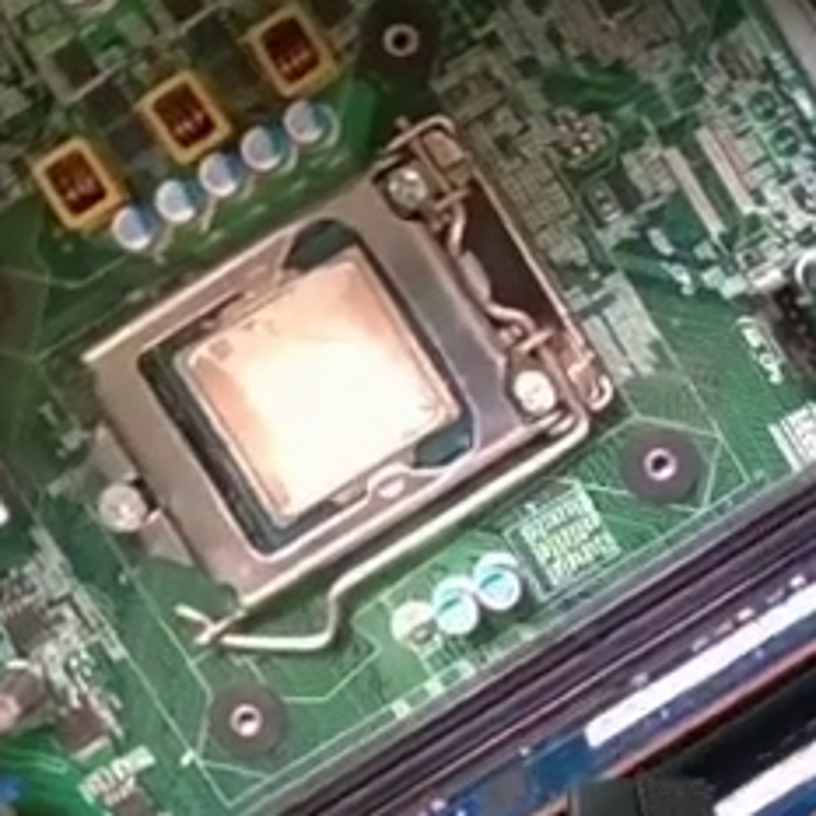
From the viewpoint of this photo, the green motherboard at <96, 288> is 20.8 centimeters away.
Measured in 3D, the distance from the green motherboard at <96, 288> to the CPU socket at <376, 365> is 4.4 centimeters.
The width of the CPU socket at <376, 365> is 6.8 centimeters.
